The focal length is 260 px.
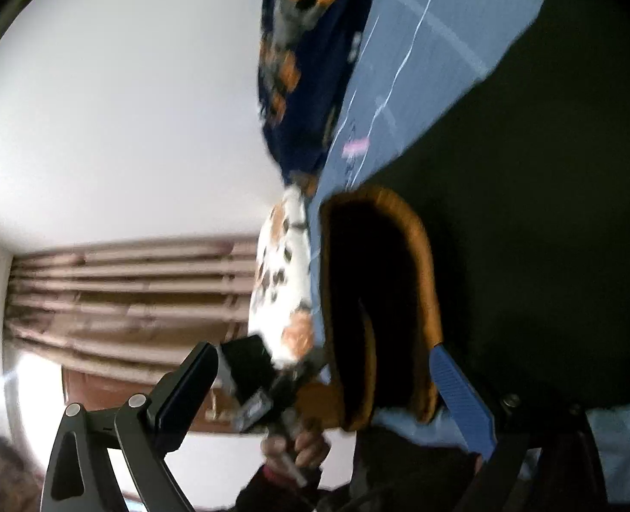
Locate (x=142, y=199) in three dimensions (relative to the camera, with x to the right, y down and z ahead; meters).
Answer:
(-0.733, -0.250, 0.942)

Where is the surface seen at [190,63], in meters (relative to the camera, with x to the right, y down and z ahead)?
(-0.301, -0.468, 0.463)

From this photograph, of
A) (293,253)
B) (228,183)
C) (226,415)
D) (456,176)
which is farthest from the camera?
(226,415)

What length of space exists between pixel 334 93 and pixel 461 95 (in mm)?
313

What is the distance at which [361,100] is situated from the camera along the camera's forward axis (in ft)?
1.070

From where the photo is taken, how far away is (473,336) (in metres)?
0.131

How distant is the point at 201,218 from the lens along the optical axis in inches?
44.52

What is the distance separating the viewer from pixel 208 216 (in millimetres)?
1126

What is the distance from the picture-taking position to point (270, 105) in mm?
510

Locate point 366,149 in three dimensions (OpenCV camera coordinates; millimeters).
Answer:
(66, -139, 323)

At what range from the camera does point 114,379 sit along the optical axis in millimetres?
996

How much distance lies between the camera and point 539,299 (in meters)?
0.086

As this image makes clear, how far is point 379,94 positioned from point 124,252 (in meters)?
1.423

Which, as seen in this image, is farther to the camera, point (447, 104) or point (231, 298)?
point (231, 298)

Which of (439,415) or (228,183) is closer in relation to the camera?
(439,415)

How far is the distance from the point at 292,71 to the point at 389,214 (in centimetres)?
36.6

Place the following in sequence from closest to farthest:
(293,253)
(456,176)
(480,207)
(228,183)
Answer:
(480,207)
(456,176)
(293,253)
(228,183)

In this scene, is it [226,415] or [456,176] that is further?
[226,415]

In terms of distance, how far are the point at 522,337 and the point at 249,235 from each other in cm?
129.8

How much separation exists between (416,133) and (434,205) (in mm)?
76

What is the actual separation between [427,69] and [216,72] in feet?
1.829

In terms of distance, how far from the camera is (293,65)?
0.359 meters

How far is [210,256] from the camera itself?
1231 mm
